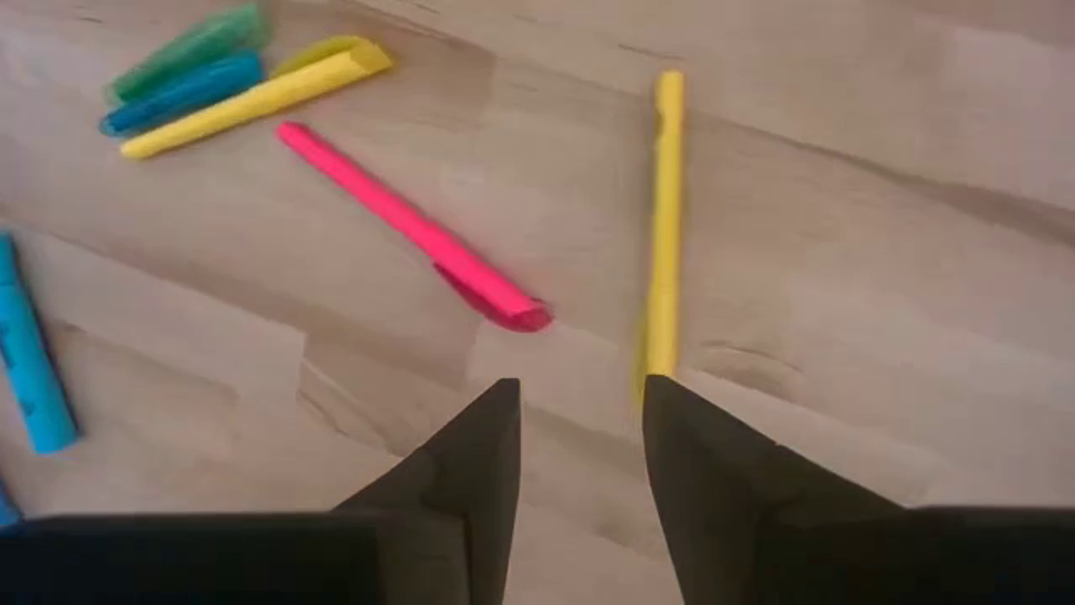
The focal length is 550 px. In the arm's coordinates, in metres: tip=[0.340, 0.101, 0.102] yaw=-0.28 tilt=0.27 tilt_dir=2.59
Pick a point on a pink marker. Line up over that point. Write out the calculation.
Pink marker: pixel (414, 227)
Going straight down, the gripper lands at: (633, 275)
Error right in the picture ≈ -0.089 m
Error up in the picture ≈ 0.016 m
Picture right, in the arm's axes = (cos(yaw), sin(yaw)) = (cos(-0.28), sin(-0.28)) = (0.961, -0.276)
Picture up, in the arm's axes = (-sin(yaw), cos(yaw)) = (0.276, 0.961)
Move = error right × picture right + error up × picture up = -0.089 × (0.961, -0.276) + 0.016 × (0.276, 0.961) = (-0.081, 0.040) m
Goal = tip + move = (0.340, 0.101) + (-0.081, 0.040) = (0.259, 0.141) m
Length of the move = √((-0.081)² + 0.040²) = 0.090 m
Lined up to begin with (within 0.02 m)? 0.090 ≥ 0.02, so no
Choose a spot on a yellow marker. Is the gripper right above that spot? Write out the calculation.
Yellow marker: pixel (665, 219)
Going straight down, the gripper lands at: (633, 275)
Error right in the picture ≈ 0.011 m
Error up in the picture ≈ 0.023 m
Picture right, in the arm's axes = (cos(yaw), sin(yaw)) = (cos(-0.28), sin(-0.28)) = (0.961, -0.276)
Picture up, in the arm's axes = (-sin(yaw), cos(yaw)) = (0.276, 0.961)
Move = error right × picture right + error up × picture up = 0.011 × (0.961, -0.276) + 0.023 × (0.276, 0.961) = (0.017, 0.019) m
Goal = tip + move = (0.340, 0.101) + (0.017, 0.019) = (0.357, 0.120) m
Length of the move = √(0.017² + 0.019²) = 0.025 m
Lined up (within 0.02 m)? 0.025 ≥ 0.02, so no
